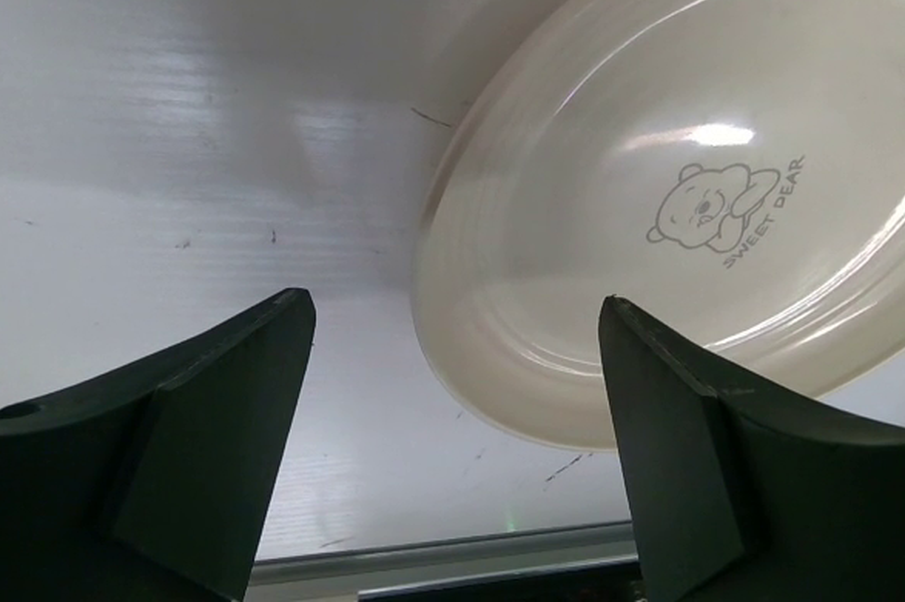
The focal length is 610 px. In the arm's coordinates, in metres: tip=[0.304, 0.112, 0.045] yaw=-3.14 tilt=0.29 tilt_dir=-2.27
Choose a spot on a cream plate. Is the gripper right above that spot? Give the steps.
Cream plate: pixel (723, 171)
Spot straight below the gripper: (434, 227)
Error right in the image ≈ 0.089 m
Error up in the image ≈ 0.008 m
Image right, in the arm's axes = (cos(yaw), sin(yaw)) = (cos(-3.14), sin(-3.14)) = (-1.000, -0.002)
Image up, in the arm's axes = (-sin(yaw), cos(yaw)) = (0.002, -1.000)
Move = error right × image right + error up × image up = 0.089 × (-1.000, -0.002) + 0.008 × (0.002, -1.000) = (-0.089, -0.008) m
Goal = tip + move = (0.304, 0.112) + (-0.089, -0.008) = (0.215, 0.104) m
Length of the move = √((-0.089)² + (-0.008)²) = 0.089 m
Lined up (within 0.02 m)? 0.089 ≥ 0.02, so no
